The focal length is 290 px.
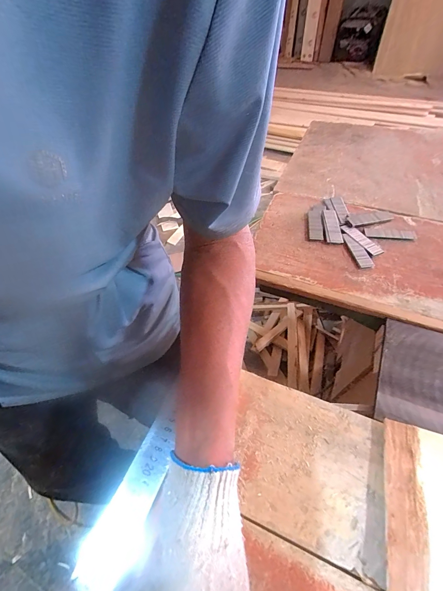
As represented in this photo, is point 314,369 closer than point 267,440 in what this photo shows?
No

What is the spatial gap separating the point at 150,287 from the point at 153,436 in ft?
0.58

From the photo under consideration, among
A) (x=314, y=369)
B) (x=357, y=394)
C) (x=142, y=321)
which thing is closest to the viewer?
(x=142, y=321)

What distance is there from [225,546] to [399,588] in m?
0.17

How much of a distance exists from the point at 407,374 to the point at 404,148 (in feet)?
2.17

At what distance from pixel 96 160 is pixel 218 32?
94 mm

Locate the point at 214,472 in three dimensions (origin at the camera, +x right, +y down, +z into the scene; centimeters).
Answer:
(-0.5, 13.3, 22.1)

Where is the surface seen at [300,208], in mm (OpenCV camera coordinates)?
(164, -180, 606)

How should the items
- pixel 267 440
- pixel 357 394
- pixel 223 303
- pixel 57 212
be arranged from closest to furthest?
1. pixel 57 212
2. pixel 223 303
3. pixel 267 440
4. pixel 357 394

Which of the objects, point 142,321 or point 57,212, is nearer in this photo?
point 57,212

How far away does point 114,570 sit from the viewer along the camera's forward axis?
9.71 inches

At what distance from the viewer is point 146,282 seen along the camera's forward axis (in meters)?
0.38

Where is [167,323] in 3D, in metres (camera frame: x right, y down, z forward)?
(-0.083, 0.043, 0.453)

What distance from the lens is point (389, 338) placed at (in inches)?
16.25

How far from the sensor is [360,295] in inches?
17.65

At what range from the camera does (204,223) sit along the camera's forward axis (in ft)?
1.03

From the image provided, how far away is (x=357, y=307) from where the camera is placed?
0.44 meters

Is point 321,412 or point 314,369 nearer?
point 321,412

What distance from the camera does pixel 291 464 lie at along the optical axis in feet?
1.06

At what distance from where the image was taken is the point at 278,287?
47.8 cm

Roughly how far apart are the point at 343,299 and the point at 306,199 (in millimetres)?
276

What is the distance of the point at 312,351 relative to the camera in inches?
46.71

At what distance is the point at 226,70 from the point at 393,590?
418 millimetres
